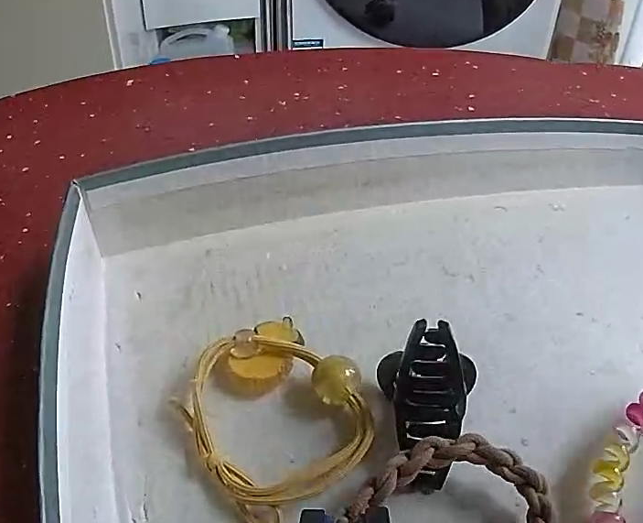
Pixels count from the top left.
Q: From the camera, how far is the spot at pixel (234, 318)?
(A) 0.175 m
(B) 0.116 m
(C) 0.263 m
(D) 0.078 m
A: (A) 0.175 m
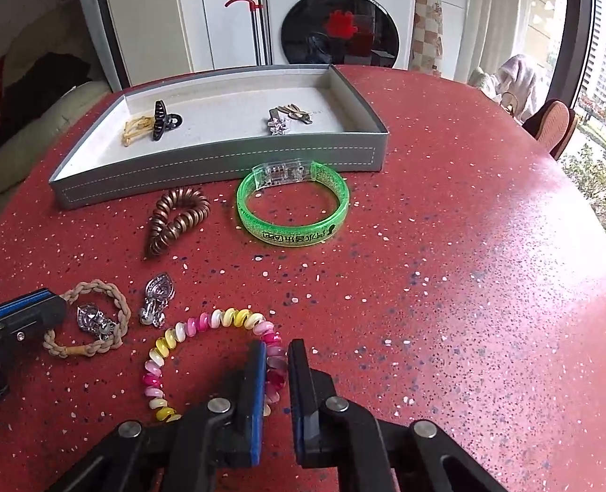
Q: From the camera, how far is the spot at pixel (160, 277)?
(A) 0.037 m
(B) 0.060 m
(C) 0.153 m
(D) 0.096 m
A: (C) 0.153 m
